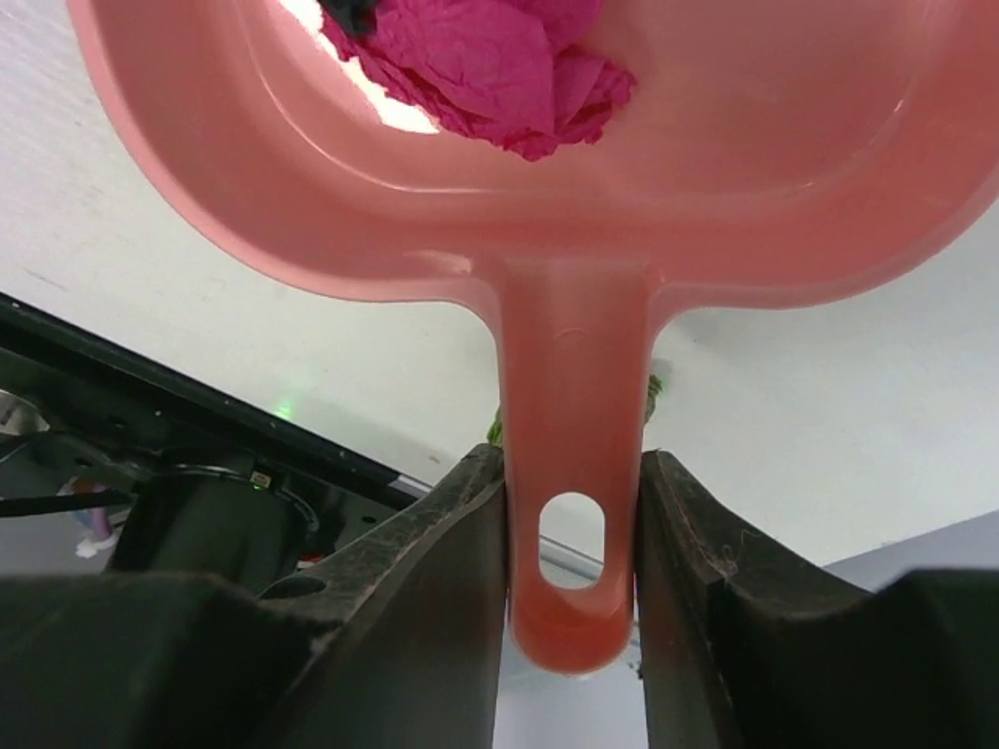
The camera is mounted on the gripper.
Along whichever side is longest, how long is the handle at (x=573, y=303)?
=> 73 millimeters.
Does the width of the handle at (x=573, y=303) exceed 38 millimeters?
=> No.
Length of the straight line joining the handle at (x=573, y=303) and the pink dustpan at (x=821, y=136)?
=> 63 millimeters.
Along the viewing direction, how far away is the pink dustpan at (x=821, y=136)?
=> 131 millimeters.
